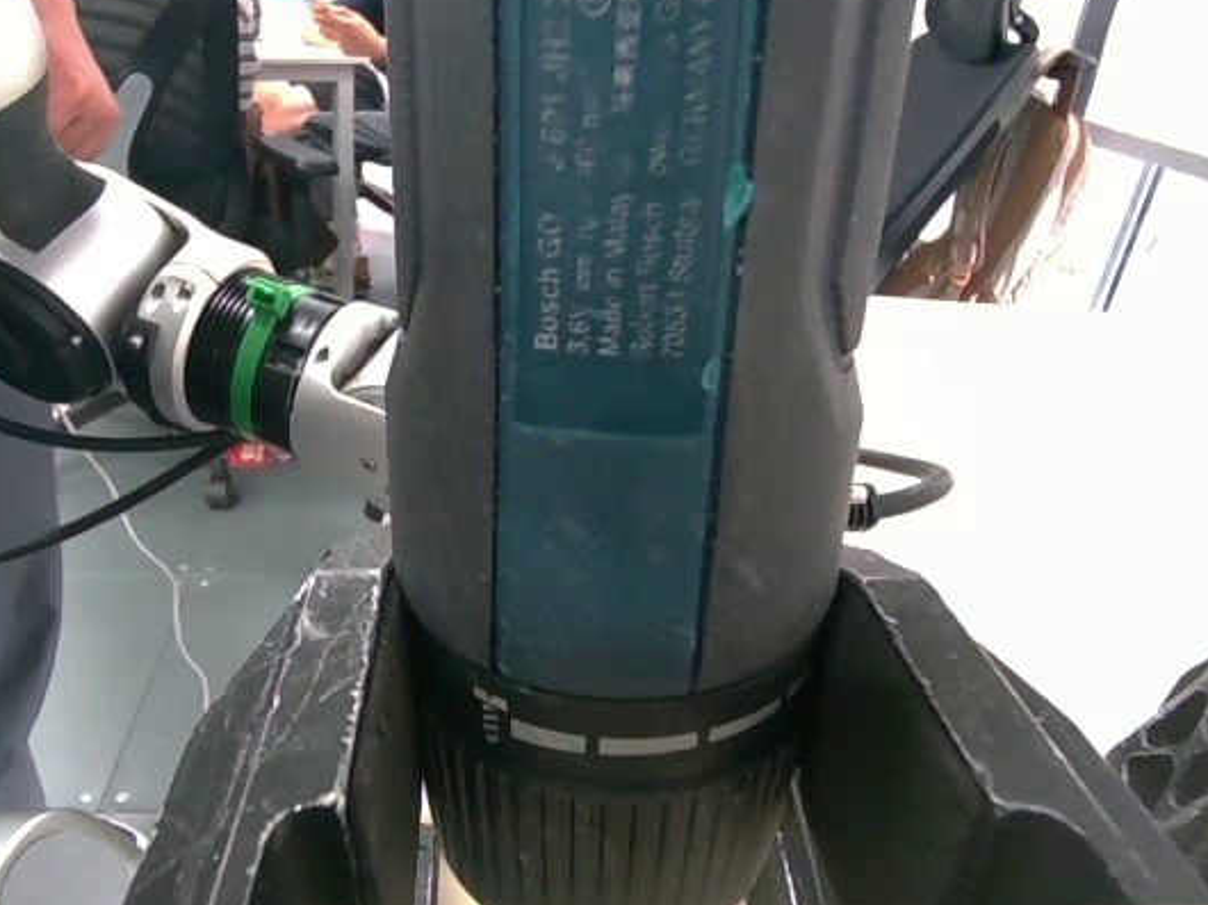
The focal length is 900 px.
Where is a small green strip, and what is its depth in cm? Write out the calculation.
Pixel: (272, 297)
Endpoints: (230, 410), (282, 284)
Apparent size = sqrt((282 - 230)^2 + (410 - 284)^2) = 136 px
Actual size ≈ 4.3 cm
Depth = focal length * actual size / apparent size = 900 * 4.3 / 136 = 28.5 cm
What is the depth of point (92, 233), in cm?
27.9
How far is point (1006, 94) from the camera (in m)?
1.082
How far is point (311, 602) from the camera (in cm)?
7.1
